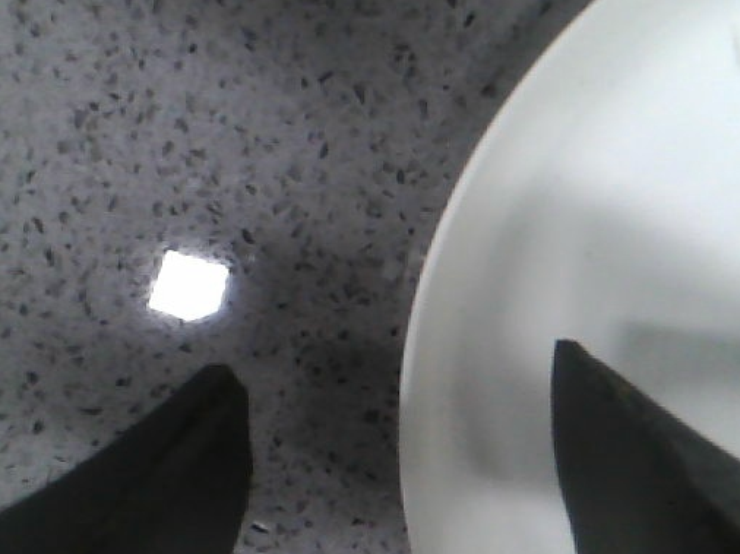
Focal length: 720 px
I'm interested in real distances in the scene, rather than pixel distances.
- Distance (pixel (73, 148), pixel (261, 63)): 1.5 in
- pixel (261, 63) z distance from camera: 5.3 in
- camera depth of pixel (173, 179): 5.4 in
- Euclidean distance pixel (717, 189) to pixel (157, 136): 4.2 in
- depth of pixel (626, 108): 5.1 in
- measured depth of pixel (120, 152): 5.4 in
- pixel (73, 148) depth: 5.4 in
